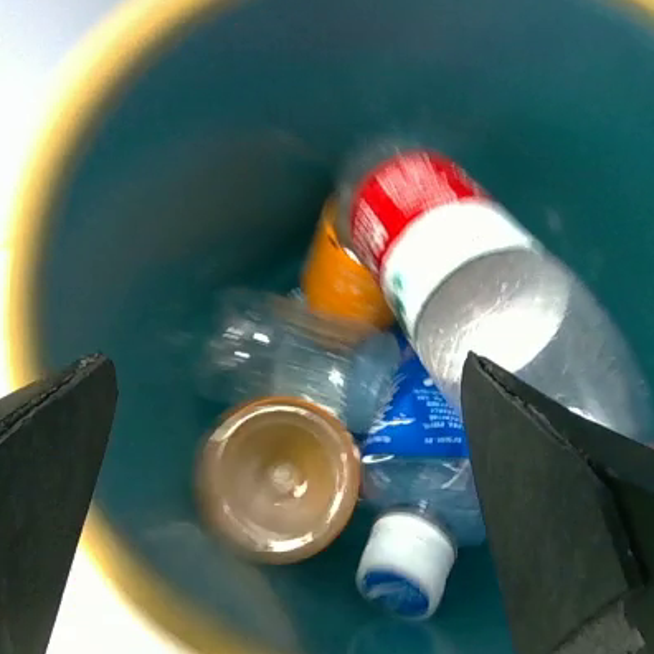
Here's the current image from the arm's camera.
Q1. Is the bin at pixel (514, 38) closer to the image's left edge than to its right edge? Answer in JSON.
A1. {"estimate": "no"}

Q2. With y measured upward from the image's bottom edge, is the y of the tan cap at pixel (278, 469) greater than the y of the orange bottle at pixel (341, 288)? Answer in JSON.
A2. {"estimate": "no"}

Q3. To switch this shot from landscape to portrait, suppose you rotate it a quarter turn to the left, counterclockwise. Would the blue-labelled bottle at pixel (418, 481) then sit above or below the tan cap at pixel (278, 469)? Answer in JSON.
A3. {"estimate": "above"}

